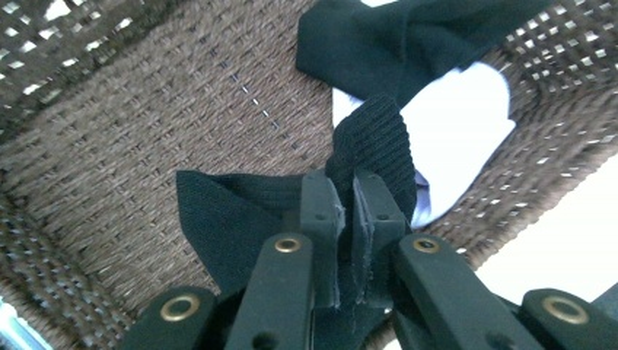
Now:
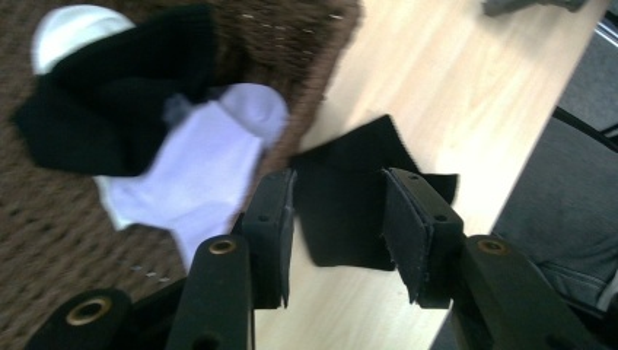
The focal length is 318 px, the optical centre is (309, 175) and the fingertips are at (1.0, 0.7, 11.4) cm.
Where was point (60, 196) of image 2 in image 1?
[293, 100]
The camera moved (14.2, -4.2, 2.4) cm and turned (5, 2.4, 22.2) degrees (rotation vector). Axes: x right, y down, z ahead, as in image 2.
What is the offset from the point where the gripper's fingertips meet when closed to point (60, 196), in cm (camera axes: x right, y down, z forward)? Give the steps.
In image 1: (293, 100)
Lens distortion: small
Without the rotation = (293, 100) rotated by (-5, -2.4, -22.2) degrees = (259, 142)
Disparity in x = 259 − 60 = 199 px
Pixels from centre = 259 − 309 = -50 px
Depth = (focal length × move right − pixels from centre × move ahead) / disparity = (318 × 14.2 − (-50) × 2.4) / 199 = (4515.6 − (-120)) / 199 = 4635.6 / 199 = 23.3 cm
Right of the camera ≈ -18.5 cm
Down from the camera ≈ 1.5 cm
From the fingertips = (right, down, depth) − fingertips = (-18.5, 1.5, 23.3) − (1.0, 0.7, 11.4) = (-19.5, 0.8, 11.9) cm
Is that point where the fingertips would close? no
